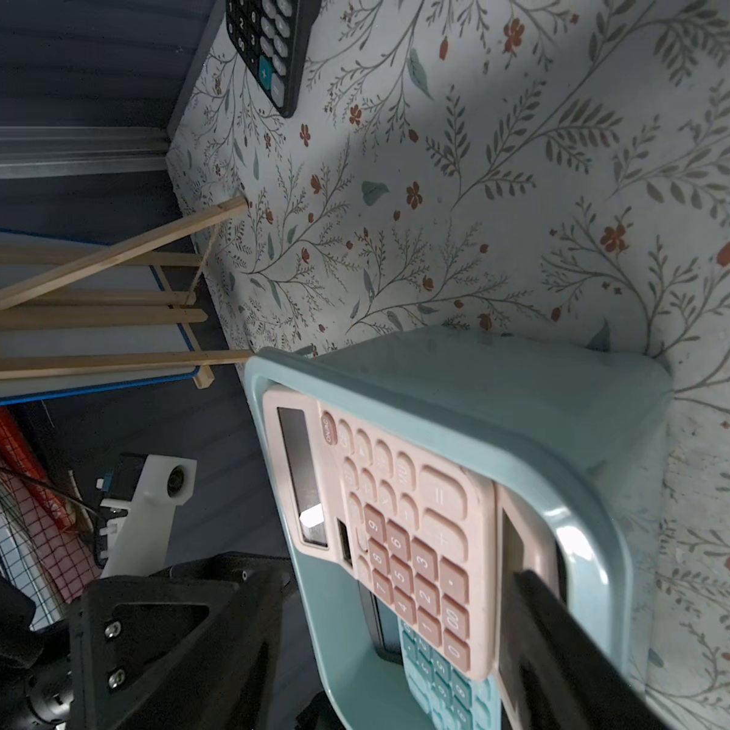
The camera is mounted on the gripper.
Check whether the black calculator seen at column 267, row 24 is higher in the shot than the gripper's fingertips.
yes
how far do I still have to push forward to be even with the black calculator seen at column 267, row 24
13.5 in
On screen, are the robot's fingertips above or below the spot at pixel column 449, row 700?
above
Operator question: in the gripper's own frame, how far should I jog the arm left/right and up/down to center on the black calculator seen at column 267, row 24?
4.2 in to the left; 6.5 in up
